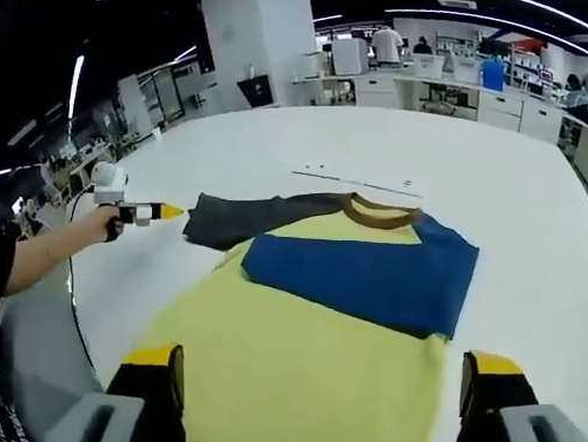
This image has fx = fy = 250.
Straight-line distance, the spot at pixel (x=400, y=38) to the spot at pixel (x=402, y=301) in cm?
467.3
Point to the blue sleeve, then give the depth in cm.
(x=361, y=276), 29.2 cm
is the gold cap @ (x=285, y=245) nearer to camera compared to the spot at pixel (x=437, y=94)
No gold cap in this image.
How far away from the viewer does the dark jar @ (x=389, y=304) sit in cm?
Not visible.
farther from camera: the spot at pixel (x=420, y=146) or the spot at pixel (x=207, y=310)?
spot at pixel (x=420, y=146)
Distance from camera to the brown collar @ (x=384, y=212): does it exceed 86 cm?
No.
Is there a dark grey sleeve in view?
Yes.
